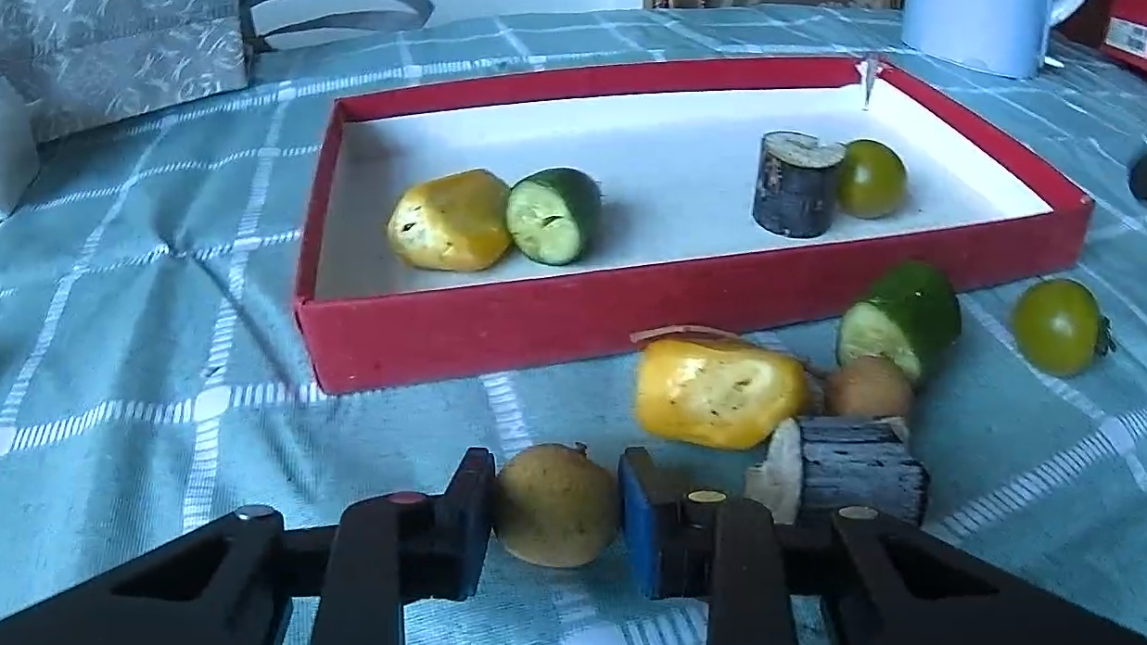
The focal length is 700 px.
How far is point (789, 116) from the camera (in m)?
0.38
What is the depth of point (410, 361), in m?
0.20
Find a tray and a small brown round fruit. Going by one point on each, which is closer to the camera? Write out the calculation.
Tray: pixel (668, 135), depth ~ 35.0 cm
Small brown round fruit: pixel (554, 499), depth ~ 13.1 cm
Compare the depths: 13.1 < 35.0
Answer: small brown round fruit
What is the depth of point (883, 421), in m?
0.14
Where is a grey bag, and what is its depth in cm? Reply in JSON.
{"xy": [143, 31], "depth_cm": 41.3}
